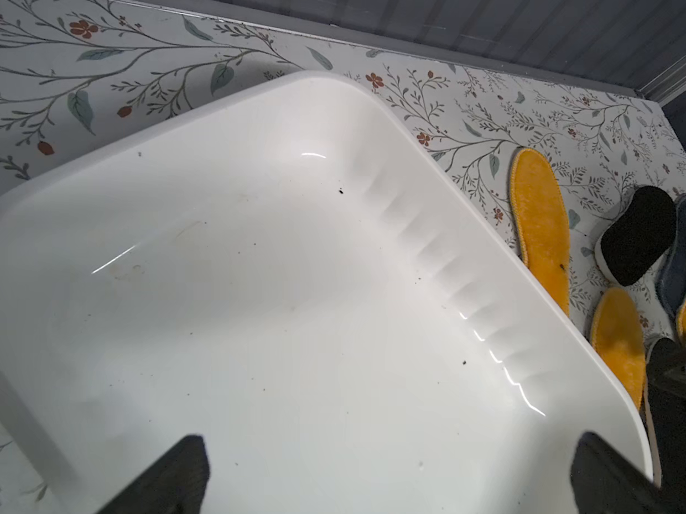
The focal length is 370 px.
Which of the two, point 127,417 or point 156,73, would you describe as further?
point 156,73

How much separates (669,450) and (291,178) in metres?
0.424

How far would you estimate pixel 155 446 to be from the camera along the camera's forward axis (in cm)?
21.6

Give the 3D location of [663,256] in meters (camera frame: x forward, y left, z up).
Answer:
(0.450, -0.430, 0.000)

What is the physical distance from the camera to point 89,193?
0.610 ft

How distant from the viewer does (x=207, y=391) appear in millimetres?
231

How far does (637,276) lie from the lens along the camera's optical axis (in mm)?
400

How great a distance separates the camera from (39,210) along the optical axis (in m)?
0.169

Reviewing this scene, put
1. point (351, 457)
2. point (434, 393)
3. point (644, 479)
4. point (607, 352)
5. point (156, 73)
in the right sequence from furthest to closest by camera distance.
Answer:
point (607, 352)
point (156, 73)
point (434, 393)
point (351, 457)
point (644, 479)

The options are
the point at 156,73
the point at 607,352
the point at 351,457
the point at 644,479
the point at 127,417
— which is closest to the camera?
the point at 644,479

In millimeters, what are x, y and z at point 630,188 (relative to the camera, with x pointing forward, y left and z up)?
(480, -409, 91)

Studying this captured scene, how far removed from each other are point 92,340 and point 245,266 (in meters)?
0.089

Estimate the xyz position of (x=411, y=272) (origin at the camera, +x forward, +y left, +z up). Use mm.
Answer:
(305, -58, -12)

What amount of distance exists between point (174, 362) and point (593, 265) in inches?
16.58

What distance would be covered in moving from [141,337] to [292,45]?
0.885 feet

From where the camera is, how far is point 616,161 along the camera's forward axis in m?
0.492

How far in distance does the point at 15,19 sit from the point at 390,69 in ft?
0.980

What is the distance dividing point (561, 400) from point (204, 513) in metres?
0.250

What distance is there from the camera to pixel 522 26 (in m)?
0.465

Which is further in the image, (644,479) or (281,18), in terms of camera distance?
(281,18)

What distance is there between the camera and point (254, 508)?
21.8 cm

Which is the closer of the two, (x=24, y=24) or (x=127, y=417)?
(x=127, y=417)

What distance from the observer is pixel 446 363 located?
0.938ft
